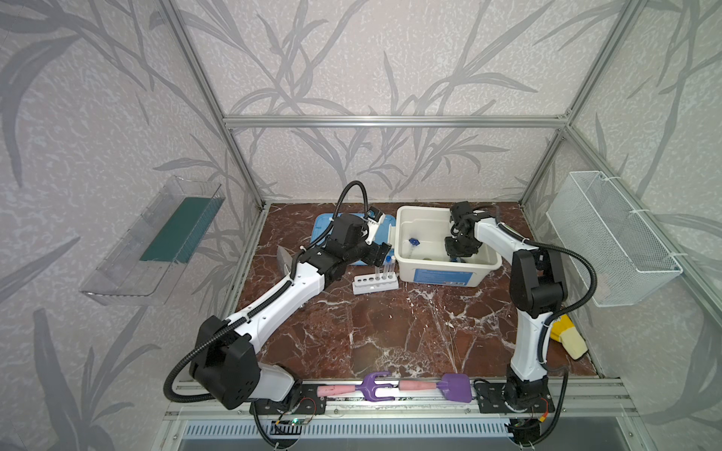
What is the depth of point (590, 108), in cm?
90.3
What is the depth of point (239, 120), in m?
0.964
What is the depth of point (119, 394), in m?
0.614
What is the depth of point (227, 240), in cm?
105.2
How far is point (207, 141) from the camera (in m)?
0.924
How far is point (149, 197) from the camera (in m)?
0.692
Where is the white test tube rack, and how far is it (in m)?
(363, 284), 0.954 m
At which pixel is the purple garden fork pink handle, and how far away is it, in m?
(368, 386), 0.763 m
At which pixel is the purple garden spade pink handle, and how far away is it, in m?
(455, 387), 0.775 m
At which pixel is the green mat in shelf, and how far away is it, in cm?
(185, 228), 66.2 cm
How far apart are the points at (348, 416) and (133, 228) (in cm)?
70.6
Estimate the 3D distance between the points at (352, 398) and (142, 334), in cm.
55.7
